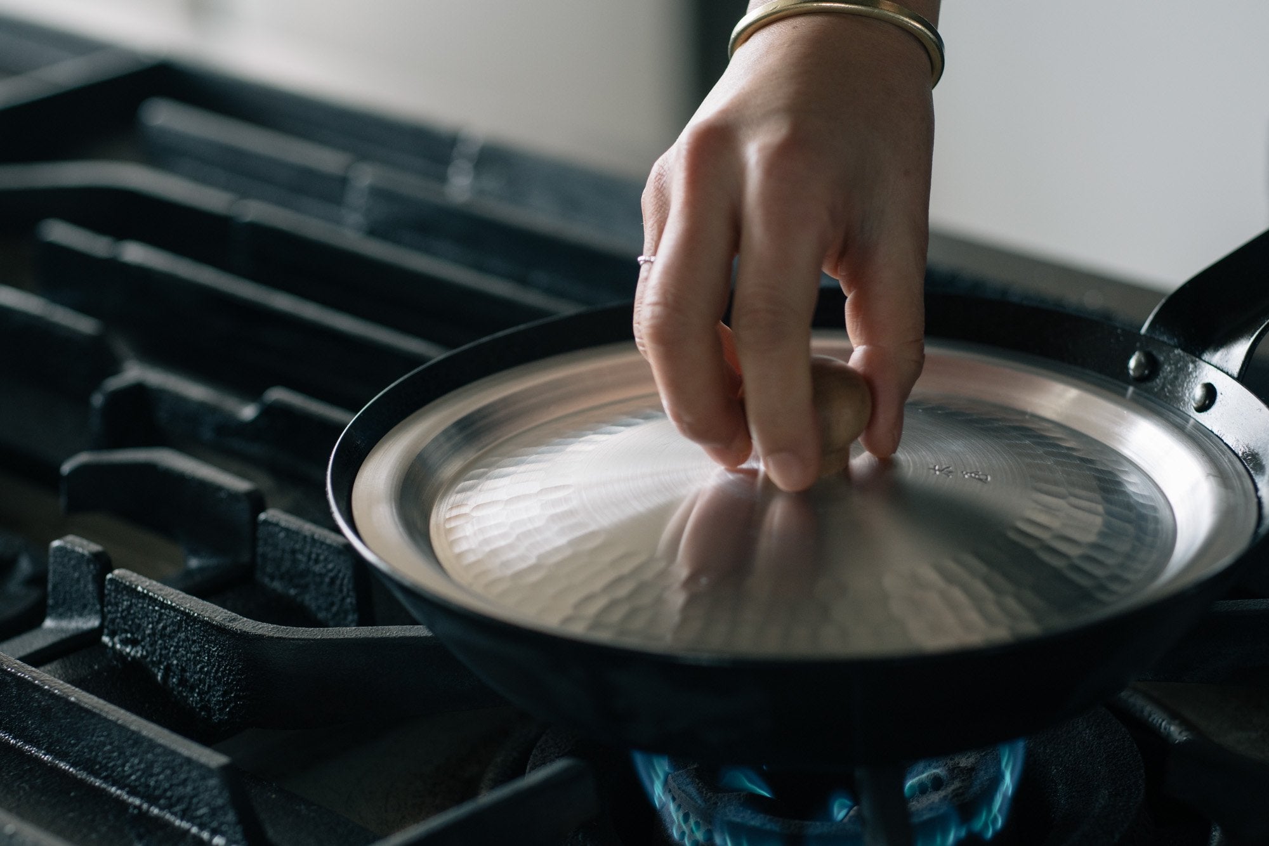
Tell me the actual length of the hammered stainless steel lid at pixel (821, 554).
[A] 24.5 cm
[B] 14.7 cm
[A]
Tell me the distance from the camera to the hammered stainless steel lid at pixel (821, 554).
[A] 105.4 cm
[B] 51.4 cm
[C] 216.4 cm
[B]
